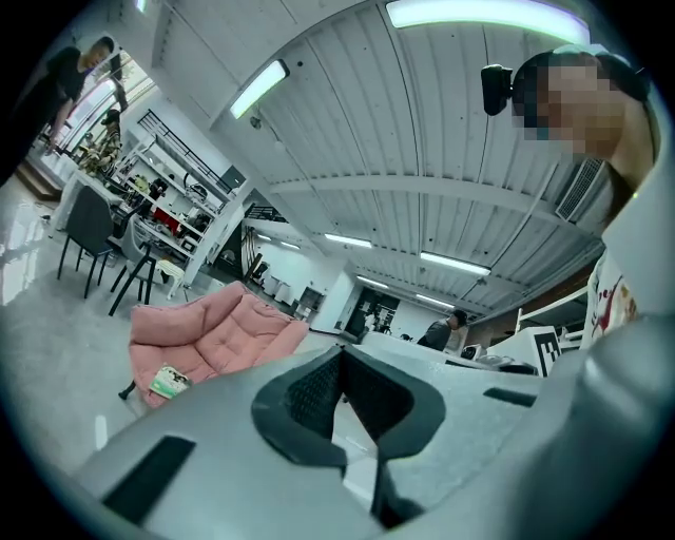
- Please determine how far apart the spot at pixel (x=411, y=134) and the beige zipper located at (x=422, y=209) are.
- I can't spot any beige zipper.
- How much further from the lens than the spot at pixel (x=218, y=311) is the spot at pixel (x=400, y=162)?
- The spot at pixel (x=400, y=162) sits 0.91 m further back.
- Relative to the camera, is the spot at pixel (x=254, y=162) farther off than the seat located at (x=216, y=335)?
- yes
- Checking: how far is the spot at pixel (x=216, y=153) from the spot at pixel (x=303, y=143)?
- roughly 2.53 m
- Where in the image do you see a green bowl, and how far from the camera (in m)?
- There isn't a green bowl in this view.
